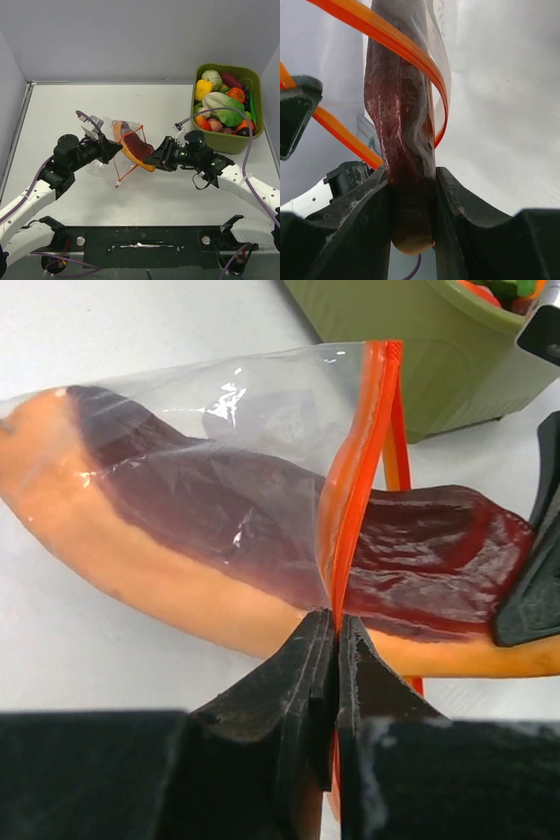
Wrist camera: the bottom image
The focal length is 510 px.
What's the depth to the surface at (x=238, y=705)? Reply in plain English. The surface at (x=238, y=705) sits about 8.2cm away.
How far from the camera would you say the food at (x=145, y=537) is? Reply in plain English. Close to 20.3cm.
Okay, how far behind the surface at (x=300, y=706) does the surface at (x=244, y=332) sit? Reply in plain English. It's 41.5cm deeper.
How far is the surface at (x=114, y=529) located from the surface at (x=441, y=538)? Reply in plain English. Around 12.9cm.
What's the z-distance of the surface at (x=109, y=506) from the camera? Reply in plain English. Somewhere near 20.5cm.
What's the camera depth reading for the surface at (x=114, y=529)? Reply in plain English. Somewhere near 20.4cm.
